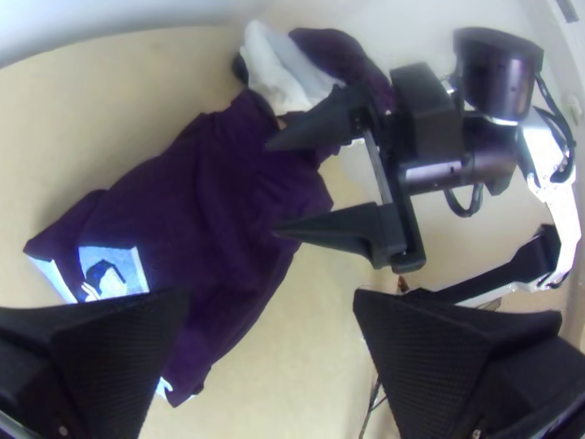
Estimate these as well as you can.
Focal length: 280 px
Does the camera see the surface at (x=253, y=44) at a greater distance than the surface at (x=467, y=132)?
Yes.
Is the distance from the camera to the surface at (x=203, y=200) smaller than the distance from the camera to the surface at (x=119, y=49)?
Yes.
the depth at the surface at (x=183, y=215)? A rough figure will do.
21 cm.
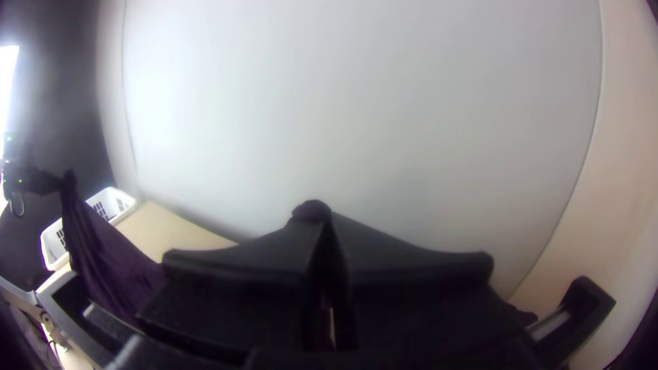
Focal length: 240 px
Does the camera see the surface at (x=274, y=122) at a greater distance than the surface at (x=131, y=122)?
No.
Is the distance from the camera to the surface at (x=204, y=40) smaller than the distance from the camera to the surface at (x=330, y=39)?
No.
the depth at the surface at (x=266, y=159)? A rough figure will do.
63 cm.
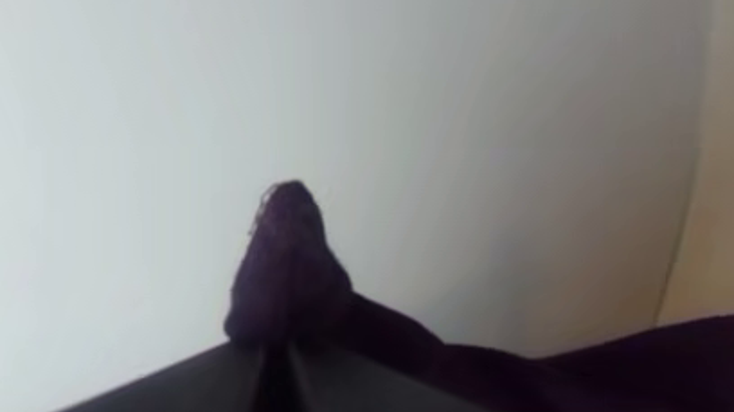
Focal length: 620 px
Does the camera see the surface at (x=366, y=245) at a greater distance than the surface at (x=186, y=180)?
Yes.
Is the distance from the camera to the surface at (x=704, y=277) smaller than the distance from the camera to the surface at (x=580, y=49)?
No.
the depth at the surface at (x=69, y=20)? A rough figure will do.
50 cm.
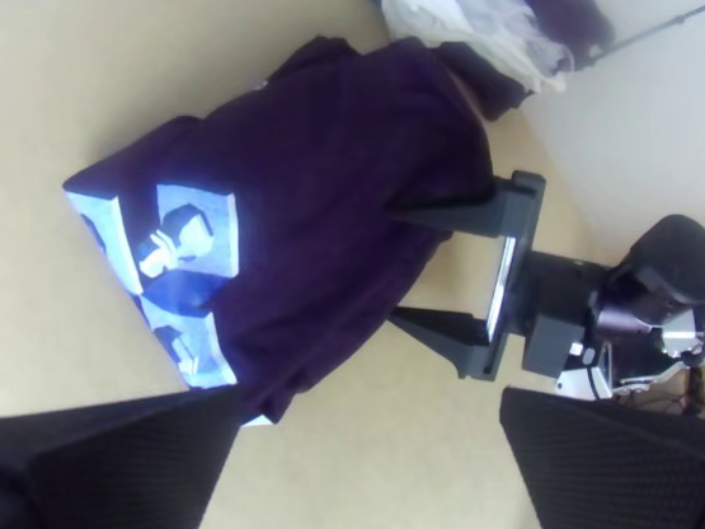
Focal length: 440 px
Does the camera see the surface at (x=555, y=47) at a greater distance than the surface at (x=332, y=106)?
Yes.
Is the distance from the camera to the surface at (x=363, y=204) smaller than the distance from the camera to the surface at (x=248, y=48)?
Yes.
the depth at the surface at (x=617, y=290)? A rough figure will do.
26 cm.
